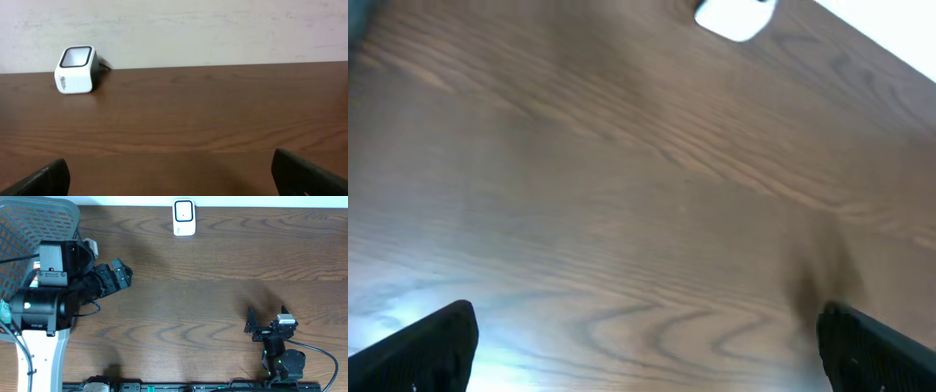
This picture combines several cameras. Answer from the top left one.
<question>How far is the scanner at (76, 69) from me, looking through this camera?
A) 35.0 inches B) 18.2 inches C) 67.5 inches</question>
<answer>B</answer>
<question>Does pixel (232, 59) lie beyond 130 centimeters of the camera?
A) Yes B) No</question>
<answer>B</answer>
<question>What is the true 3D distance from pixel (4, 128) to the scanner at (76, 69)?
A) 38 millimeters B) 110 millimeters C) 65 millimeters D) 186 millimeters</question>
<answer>D</answer>
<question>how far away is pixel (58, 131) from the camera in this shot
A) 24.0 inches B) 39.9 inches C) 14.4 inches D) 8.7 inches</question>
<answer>C</answer>
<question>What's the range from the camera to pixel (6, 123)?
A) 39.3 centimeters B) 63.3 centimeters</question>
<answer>A</answer>
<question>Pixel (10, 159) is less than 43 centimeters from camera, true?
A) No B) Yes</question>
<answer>B</answer>
